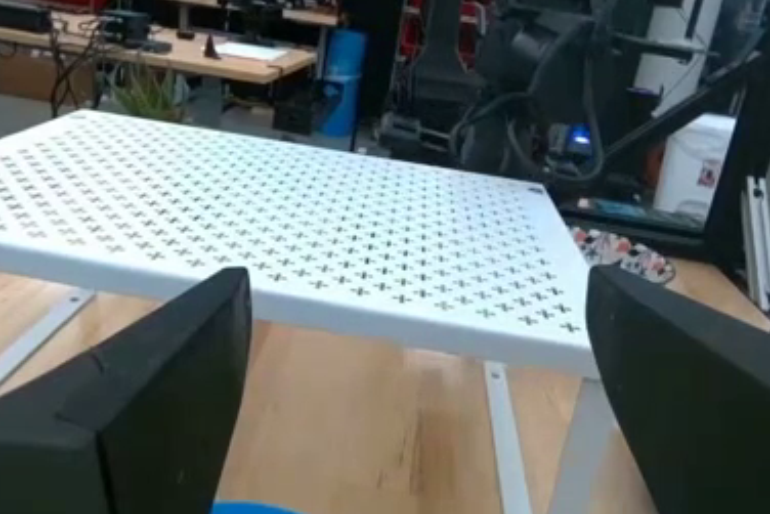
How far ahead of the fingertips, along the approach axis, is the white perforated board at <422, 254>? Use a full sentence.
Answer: In the pointing direction, the distance still to close between the jaws and the white perforated board at <422, 254> is 0.168m.
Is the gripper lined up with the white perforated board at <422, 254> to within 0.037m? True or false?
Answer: false
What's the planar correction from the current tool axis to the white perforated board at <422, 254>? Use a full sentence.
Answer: The sideways and vertical offset from the gripper's axis to the white perforated board at <422, 254> is 0.014m right and 0.073m down.
